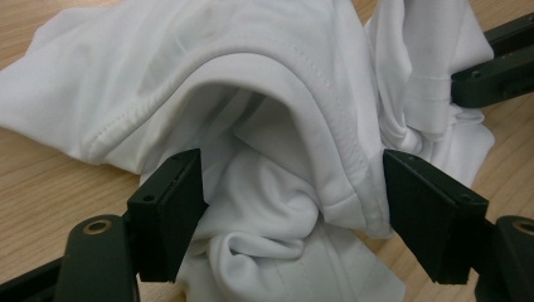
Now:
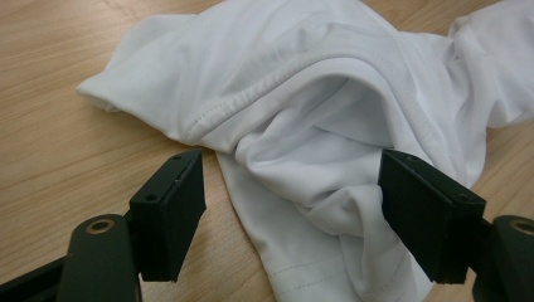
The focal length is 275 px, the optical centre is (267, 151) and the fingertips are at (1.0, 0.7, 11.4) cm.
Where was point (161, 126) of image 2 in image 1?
[57, 144]
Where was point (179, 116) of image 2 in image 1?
[80, 131]
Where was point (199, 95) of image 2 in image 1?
[105, 103]
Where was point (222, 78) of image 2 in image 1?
[130, 81]
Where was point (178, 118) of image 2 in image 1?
[79, 134]
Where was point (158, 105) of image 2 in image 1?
[50, 118]
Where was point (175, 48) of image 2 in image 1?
[72, 48]
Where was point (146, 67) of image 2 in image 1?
[40, 73]
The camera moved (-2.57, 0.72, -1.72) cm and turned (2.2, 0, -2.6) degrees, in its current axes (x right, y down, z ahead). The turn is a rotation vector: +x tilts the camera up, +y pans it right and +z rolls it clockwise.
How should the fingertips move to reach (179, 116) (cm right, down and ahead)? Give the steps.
Same point in image 1: (80, 131)
Lens distortion: small
With the camera's turn undone = (80, 131) rotated by (-2.2, 0, 2.6) degrees = (81, 133)
Disparity in x = 81 - 179 = -98 px
Pixels from centre = 81 - 267 = -186 px
Depth = (focal length · move right - pixels from centre · move ahead) / disparity = (275 · (-2.57) - (-186) · (-1.72)) / (-98) = (-706.75 - 319.92) / (-98) = -1026.67 / (-98) = 10.5 cm
Right of the camera = (x - centre x) · depth / focal length = (179 - 267) · 10.5 / 275 = -3.4 cm
Down from the camera = (y - centre y) · depth / focal length = (116 - 151) · 10.5 / 275 = -1.3 cm
Offset = (right, down, depth) - fingertips = (-3.4, -1.3, 10.5) - (1.0, 0.7, 11.4) = (-4.4, -2.0, -0.9) cm
Between the fingers? no
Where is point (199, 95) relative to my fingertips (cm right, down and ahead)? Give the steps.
Same point in image 1: (105, 103)
Lens distortion: small
With the camera's turn undone = (105, 103) rotated by (-2.2, 0, 2.6) degrees = (108, 107)
Disparity in x = 108 - 199 = -91 px
Pixels from centre = 108 - 267 = -159 px
Depth = (focal length · move right - pixels from centre · move ahead) / disparity = (275 · (-2.57) - (-159) · (-1.72)) / (-91) = (-706.75 - 273.48) / (-91) = -980.23 / (-91) = 10.8 cm
Right of the camera = (x - centre x) · depth / focal length = (199 - 267) · 10.8 / 275 = -2.7 cm
Down from the camera = (y - centre y) · depth / focal length = (95 - 151) · 10.8 / 275 = -2.2 cm
Offset = (right, down, depth) - fingertips = (-2.7, -2.2, 10.8) - (1.0, 0.7, 11.4) = (-3.7, -2.9, -0.6) cm
Between the fingers? no
